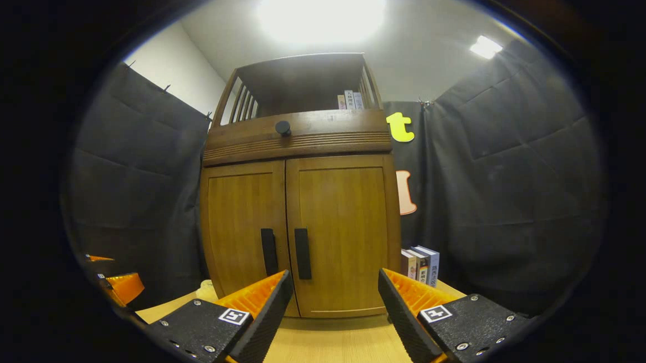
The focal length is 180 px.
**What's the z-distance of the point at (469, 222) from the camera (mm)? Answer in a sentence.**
The camera sees the point at (469, 222) at a depth of 677 millimetres.

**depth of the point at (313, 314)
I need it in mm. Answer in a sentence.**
The estimated depth of the point at (313, 314) from the camera is 394 millimetres.

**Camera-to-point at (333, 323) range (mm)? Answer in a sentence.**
The depth of the point at (333, 323) is 390 millimetres.

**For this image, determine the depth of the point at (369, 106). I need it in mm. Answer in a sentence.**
The point at (369, 106) is at a depth of 601 millimetres.

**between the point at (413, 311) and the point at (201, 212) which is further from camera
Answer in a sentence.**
Between the point at (413, 311) and the point at (201, 212), the more distant from the lens is the point at (201, 212).

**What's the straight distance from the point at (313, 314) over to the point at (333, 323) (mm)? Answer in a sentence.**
Measured point to point, the point at (313, 314) and the point at (333, 323) are 79 millimetres apart.

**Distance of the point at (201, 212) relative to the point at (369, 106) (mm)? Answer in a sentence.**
The point at (369, 106) and the point at (201, 212) sit about 715 millimetres from each other.

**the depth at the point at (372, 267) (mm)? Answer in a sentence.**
Relative to the camera, the point at (372, 267) sits at a depth of 407 millimetres.

